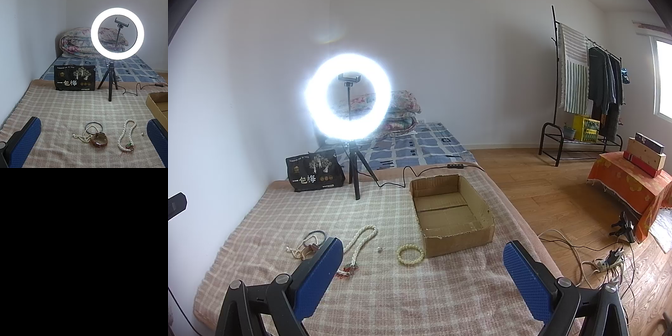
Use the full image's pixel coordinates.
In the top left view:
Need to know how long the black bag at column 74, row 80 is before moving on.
9.4 in
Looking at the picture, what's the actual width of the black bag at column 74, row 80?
5.9 in
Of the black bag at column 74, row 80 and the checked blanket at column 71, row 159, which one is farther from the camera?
the black bag
